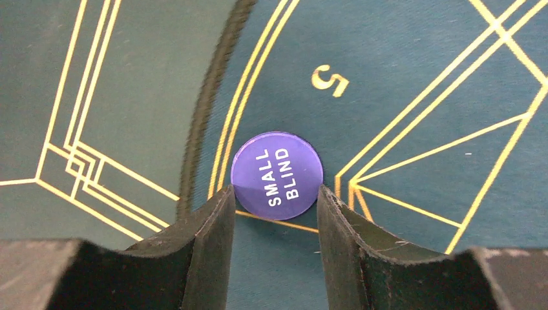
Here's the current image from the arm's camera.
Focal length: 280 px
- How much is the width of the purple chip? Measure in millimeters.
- 48 mm
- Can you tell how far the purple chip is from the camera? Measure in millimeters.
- 145 mm
